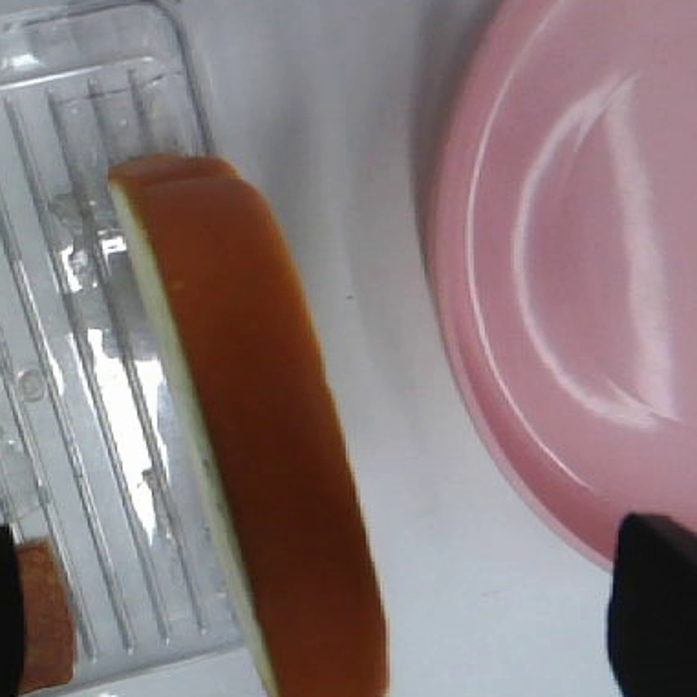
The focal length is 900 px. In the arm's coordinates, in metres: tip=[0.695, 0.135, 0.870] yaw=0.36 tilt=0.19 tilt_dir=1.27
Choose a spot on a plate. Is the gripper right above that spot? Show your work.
Plate: at (668, 203)
Spot straight below the gripper: (311, 577)
Gap right in the picture ≈ 0.121 m
Gap up in the picture ≈ 0.042 m
Picture right, in the arm's axes = (cos(yaw), sin(yaw)) = (cos(0.36), sin(0.36)) = (0.936, 0.352)
Picture up, in the arm's axes = (-sin(yaw), cos(yaw)) = (-0.352, 0.936)
Move = gap right × picture right + gap up × picture up = 0.121 × (0.936, 0.352) + 0.042 × (-0.352, 0.936) = (0.098, 0.082) m
Goal = tip + move = (0.695, 0.135) + (0.098, 0.082) = (0.793, 0.217) m
Length of the move = √(0.098² + 0.082²) = 0.128 m
Lined up (within 0.02 m)? 0.128 ≥ 0.02, so no
